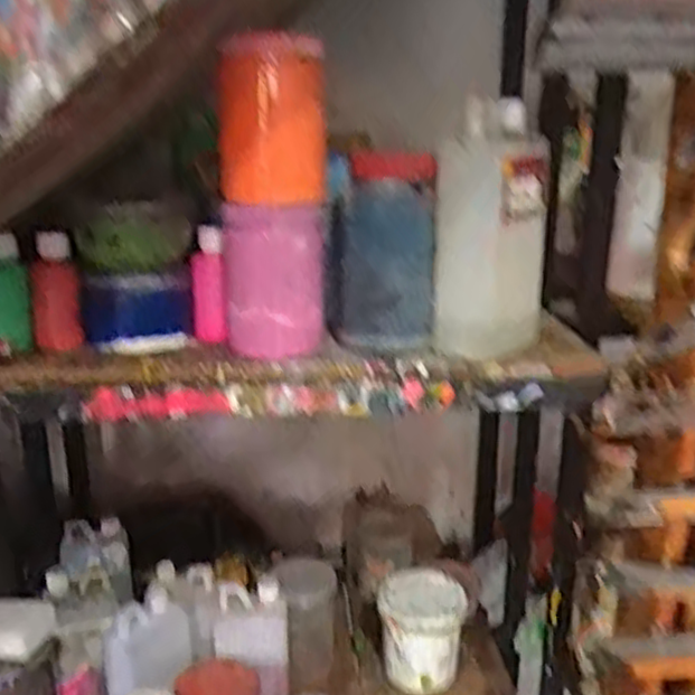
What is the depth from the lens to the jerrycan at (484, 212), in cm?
73.7
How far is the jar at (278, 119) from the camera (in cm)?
71.2
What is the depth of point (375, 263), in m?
0.71
